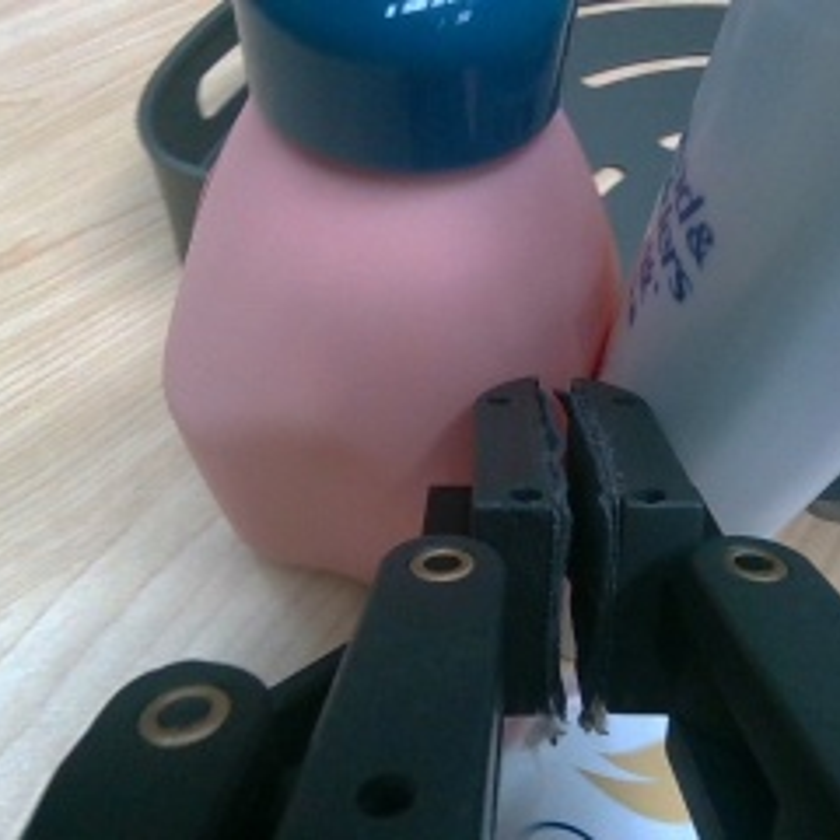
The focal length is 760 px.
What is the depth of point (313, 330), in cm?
9.3
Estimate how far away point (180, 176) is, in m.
0.18
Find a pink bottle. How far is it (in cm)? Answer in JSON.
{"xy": [404, 264], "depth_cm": 9.1}
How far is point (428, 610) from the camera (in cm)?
6.5
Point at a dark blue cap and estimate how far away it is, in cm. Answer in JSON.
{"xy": [407, 85], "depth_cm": 7.7}
